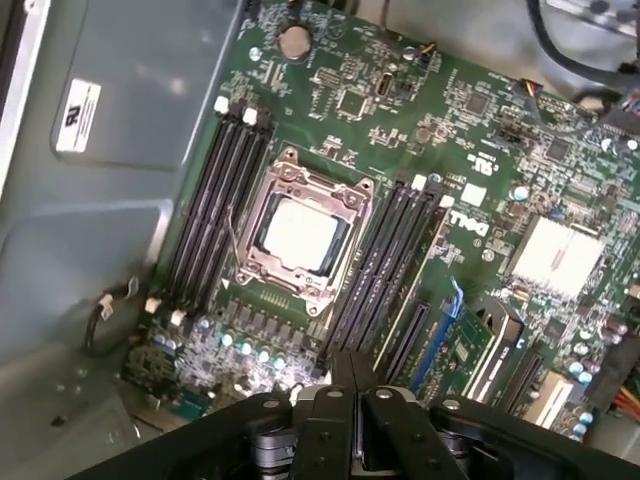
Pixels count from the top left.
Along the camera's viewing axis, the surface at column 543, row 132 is 24.6 cm out.
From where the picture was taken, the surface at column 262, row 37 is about 25.8 cm away.
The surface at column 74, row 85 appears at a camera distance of 15.6 cm.
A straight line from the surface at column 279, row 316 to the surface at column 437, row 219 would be 12.8 cm long.
